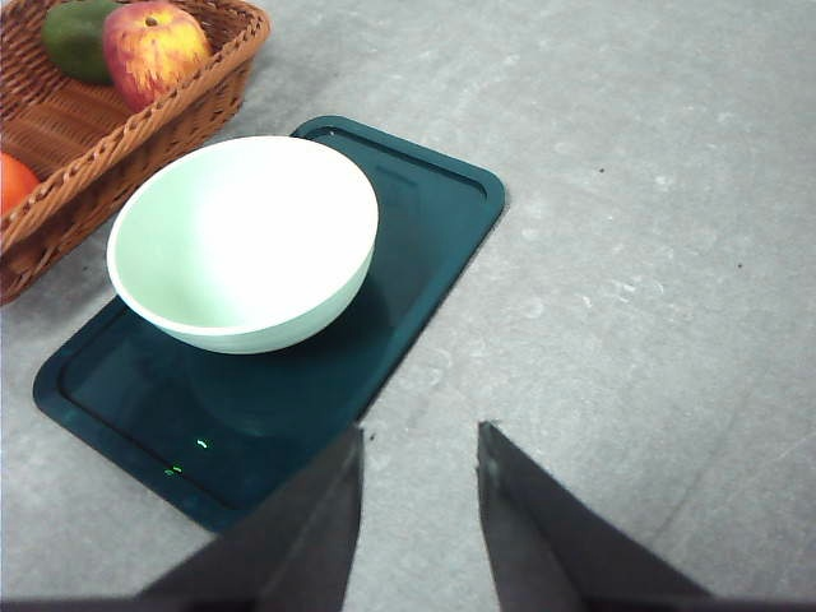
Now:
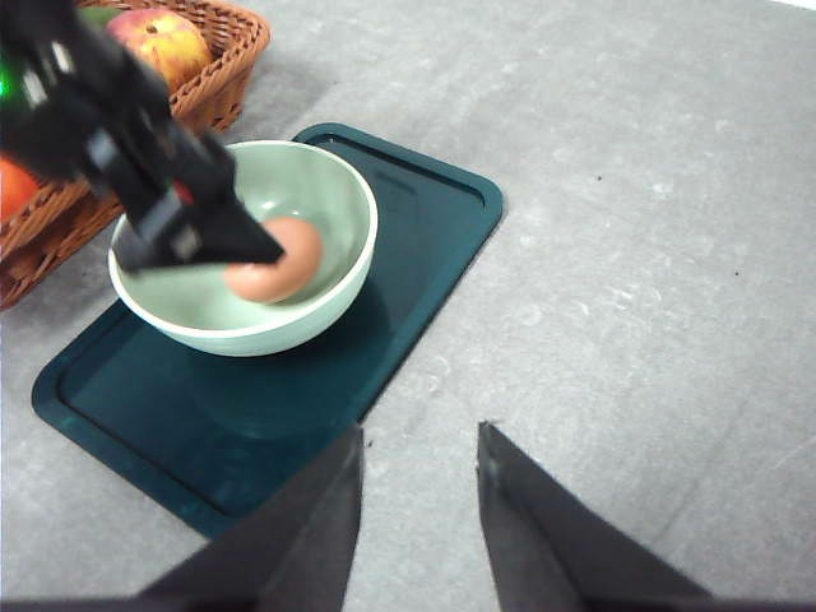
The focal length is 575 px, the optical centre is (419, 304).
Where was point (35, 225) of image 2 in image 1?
[35, 218]
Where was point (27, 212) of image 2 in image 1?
[27, 205]
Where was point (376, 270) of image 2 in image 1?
[377, 266]
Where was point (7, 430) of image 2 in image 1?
[8, 424]
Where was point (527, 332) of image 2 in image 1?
[529, 325]
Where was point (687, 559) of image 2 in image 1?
[690, 551]
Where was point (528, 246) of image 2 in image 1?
[530, 239]
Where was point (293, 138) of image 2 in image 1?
[293, 132]
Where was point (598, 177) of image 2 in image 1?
[600, 170]
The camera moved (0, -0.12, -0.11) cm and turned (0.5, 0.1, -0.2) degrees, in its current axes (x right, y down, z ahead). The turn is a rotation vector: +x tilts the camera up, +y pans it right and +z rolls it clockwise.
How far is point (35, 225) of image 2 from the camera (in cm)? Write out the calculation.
Same point in image 1: (35, 218)
Lens distortion: small
Without the rotation = (35, 218) rotated by (-0.5, -0.1, 0.2) degrees = (34, 222)
Parallax in y = 222 - 225 = -3 px, too small to triangulate
Estimated depth ≈ 30.6 cm
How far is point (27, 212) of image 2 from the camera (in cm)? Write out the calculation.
Same point in image 1: (27, 205)
Lens distortion: small
Without the rotation = (27, 205) rotated by (-0.5, -0.1, 0.2) degrees = (26, 209)
Parallax in y = 209 - 212 = -3 px, too small to triangulate
Estimated depth ≈ 30.5 cm
